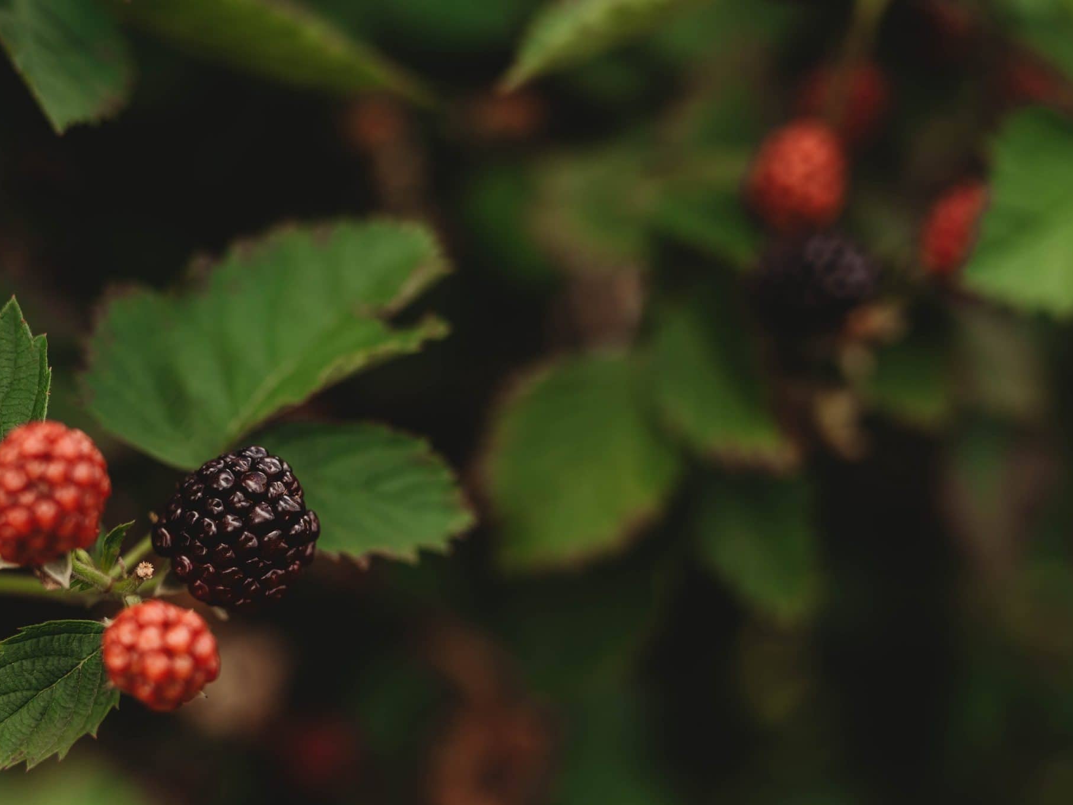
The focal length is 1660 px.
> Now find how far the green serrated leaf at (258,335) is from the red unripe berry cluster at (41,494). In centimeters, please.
About 6.5 centimetres.
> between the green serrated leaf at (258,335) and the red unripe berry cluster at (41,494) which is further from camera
The green serrated leaf.
